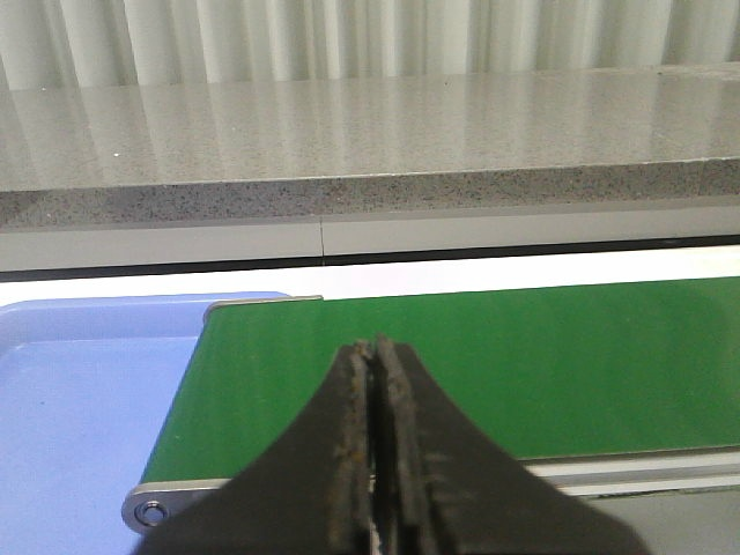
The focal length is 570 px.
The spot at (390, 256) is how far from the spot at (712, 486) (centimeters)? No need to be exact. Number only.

37

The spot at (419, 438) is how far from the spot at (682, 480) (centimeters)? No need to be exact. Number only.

24

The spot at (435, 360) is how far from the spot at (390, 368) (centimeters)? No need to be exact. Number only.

22

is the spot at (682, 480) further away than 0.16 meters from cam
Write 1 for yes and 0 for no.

1

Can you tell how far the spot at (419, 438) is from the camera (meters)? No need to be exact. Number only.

0.08

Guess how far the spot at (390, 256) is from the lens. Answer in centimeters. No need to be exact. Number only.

59

